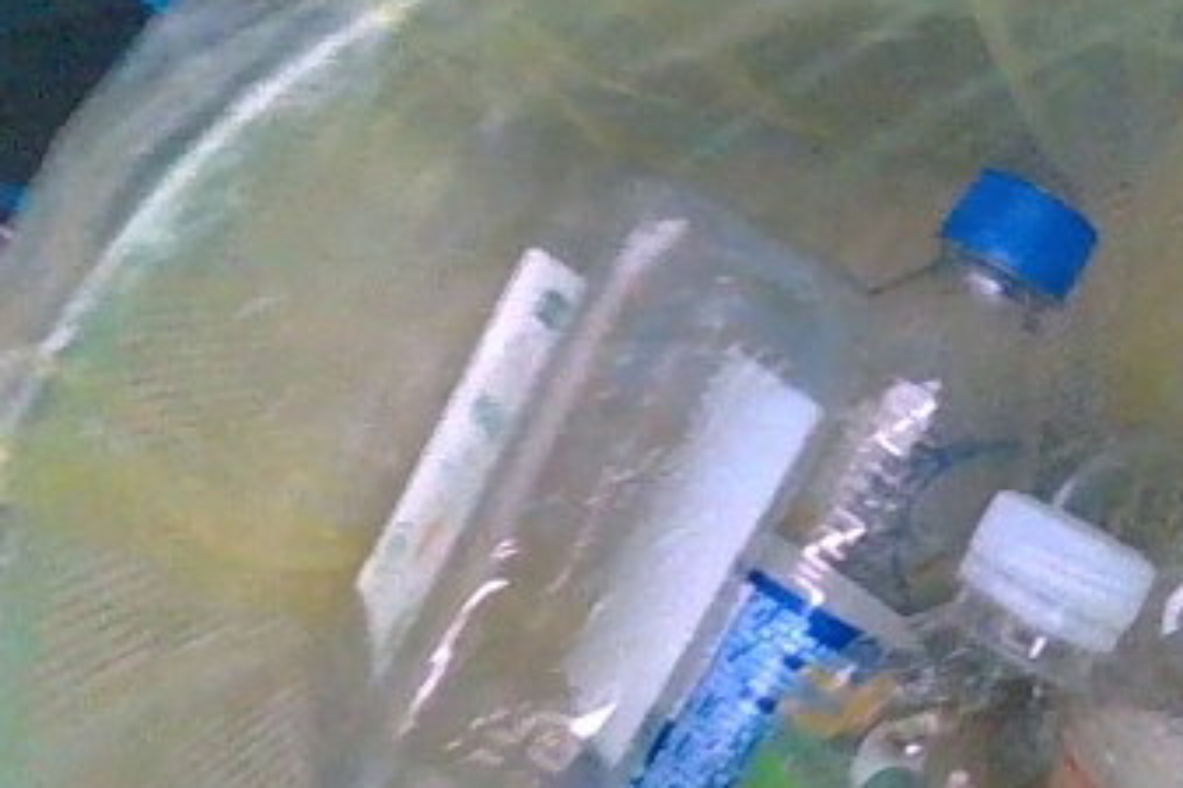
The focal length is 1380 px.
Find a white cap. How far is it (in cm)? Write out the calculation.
Pixel: (1065, 576)
Endpoints: (975, 533), (1134, 613)
Apparent span = √((1134 - 975)² + (613 - 533)²) = 178 px
Real span ≈ 3.1 cm
Distance = focal length · real span / apparent span = 1380 · 3.1 / 178 = 24.0 cm
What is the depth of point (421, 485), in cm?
30.4
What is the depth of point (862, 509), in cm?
28.1
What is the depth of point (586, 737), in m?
0.274
